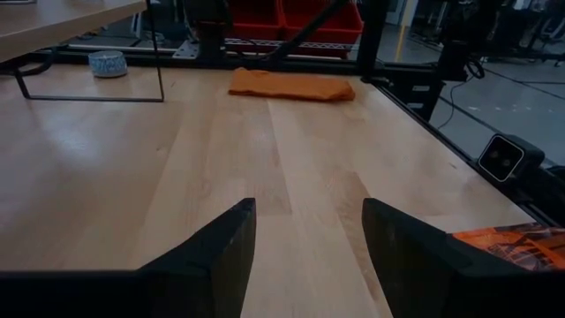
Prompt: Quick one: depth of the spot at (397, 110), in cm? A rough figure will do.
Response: 51cm.

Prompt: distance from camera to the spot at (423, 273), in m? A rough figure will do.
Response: It's roughly 0.07m from the lens.

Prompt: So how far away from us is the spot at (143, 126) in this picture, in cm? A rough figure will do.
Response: Depth: 38cm.

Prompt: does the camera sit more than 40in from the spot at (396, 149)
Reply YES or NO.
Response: NO

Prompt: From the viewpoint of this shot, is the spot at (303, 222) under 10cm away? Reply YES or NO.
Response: NO

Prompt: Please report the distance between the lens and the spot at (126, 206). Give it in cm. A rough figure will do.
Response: Roughly 25cm from the viewpoint.

